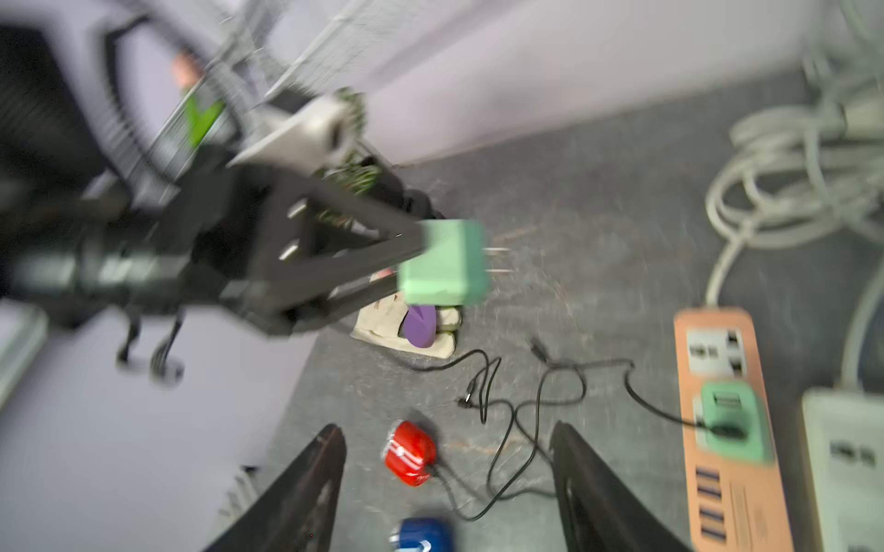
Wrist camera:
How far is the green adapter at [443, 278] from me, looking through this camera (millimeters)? About 148 mm.
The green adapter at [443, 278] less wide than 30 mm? no
